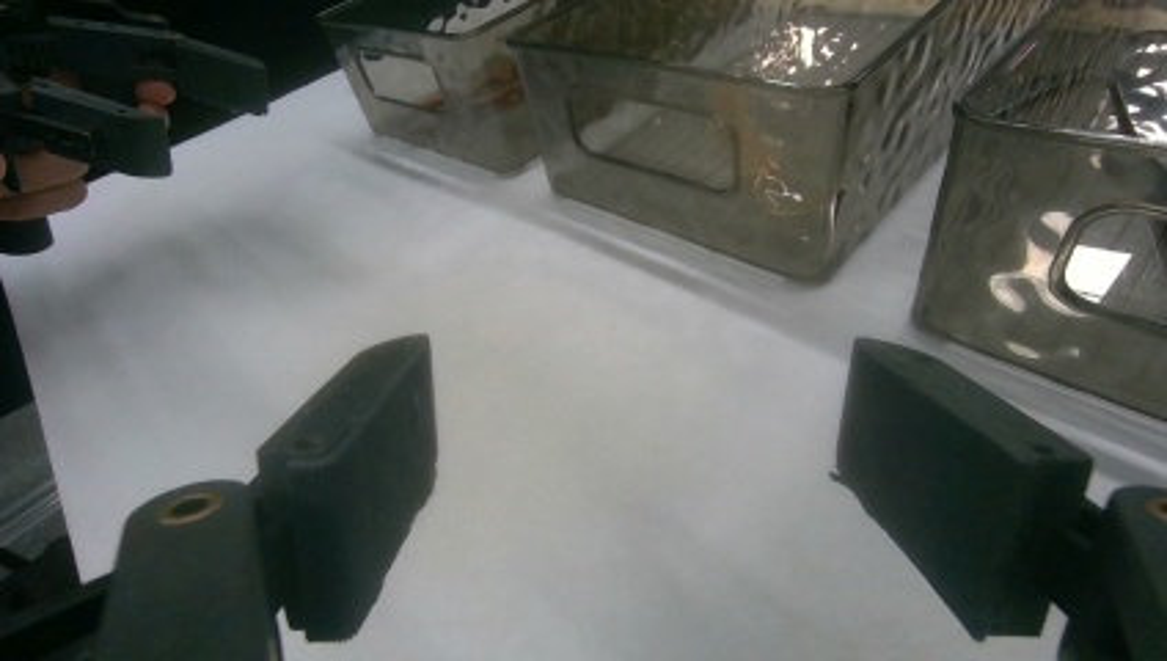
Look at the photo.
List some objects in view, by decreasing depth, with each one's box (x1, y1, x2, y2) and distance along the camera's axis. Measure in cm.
1. gray transparent plastic bin: [319, 0, 556, 174], 31.3 cm
2. gray transparent plastic bin: [512, 0, 1051, 281], 19.0 cm
3. gray transparent plastic bin: [914, 0, 1167, 419], 15.4 cm

